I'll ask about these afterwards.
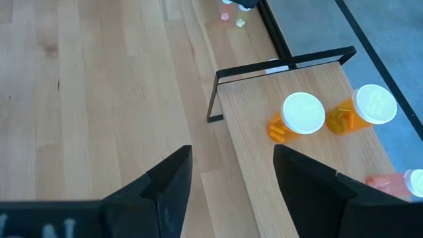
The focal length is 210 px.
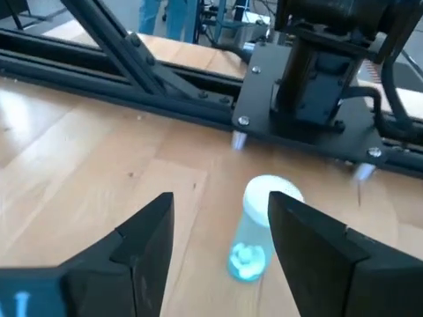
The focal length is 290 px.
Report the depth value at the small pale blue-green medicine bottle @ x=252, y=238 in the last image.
13.5 centimetres

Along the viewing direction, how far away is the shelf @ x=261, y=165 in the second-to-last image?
26.5 centimetres

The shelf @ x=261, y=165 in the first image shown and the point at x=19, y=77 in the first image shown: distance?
50.5 centimetres

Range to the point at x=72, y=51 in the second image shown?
29.9 centimetres

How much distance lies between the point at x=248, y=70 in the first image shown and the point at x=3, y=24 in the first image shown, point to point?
56.4 centimetres

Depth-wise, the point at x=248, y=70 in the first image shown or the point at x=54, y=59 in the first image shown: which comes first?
the point at x=248, y=70 in the first image shown

